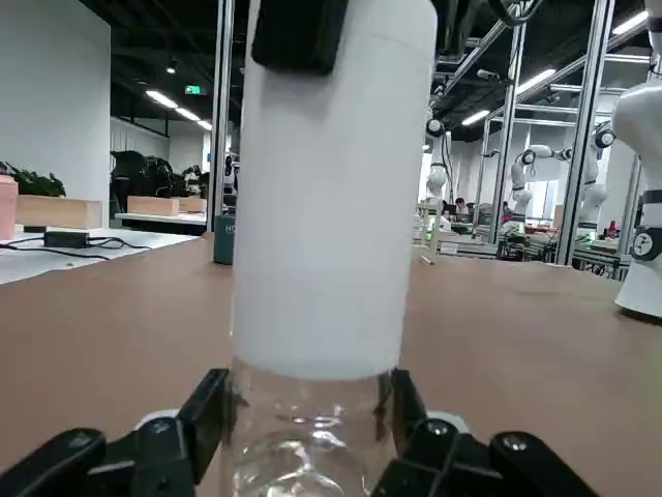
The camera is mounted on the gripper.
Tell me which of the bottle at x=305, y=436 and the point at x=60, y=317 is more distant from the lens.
Farther: the point at x=60, y=317

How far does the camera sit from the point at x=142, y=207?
That's 87.8 in.

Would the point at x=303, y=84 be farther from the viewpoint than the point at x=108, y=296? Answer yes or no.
No

